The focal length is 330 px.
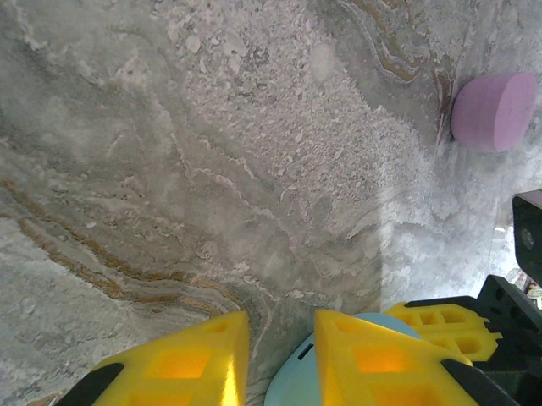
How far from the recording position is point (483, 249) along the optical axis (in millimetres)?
281

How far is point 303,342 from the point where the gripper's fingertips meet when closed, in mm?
59

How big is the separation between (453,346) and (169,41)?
0.164m

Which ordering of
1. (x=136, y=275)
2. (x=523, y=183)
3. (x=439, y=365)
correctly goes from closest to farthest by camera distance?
(x=439, y=365) → (x=136, y=275) → (x=523, y=183)

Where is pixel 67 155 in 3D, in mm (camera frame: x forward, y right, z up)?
(72, -46, 11)

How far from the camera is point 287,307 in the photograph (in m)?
0.133

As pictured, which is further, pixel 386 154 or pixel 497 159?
pixel 497 159

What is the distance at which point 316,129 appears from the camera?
0.119m

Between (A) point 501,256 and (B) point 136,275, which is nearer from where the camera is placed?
(B) point 136,275

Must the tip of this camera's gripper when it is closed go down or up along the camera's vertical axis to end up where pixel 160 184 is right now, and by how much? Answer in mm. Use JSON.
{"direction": "up", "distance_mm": 40}

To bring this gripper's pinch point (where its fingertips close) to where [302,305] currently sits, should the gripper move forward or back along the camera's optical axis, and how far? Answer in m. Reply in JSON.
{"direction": "forward", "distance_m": 0.046}

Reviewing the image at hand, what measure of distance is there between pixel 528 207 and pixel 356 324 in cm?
12.4

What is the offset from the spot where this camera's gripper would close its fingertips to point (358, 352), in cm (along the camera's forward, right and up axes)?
(-2.4, 1.6, 0.4)

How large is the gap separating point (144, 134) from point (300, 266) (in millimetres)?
78

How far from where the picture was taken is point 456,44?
16.9 centimetres

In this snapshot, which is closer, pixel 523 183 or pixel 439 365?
pixel 439 365

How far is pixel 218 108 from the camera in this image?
9.3cm

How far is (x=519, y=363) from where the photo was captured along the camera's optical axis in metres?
0.135

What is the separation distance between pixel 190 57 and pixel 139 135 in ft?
0.079

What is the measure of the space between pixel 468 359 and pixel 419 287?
0.245ft

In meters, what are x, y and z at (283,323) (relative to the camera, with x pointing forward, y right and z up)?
(0.134, 0.003, -0.049)

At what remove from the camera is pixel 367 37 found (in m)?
0.125

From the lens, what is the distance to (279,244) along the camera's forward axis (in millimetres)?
121

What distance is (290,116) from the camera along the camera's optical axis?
110mm

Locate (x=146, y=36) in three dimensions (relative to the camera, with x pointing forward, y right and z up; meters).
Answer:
(0.077, -0.030, 0.039)

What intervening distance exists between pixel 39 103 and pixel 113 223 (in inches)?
1.21

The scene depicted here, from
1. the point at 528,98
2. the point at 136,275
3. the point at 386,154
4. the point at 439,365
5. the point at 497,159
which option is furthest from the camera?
the point at 497,159
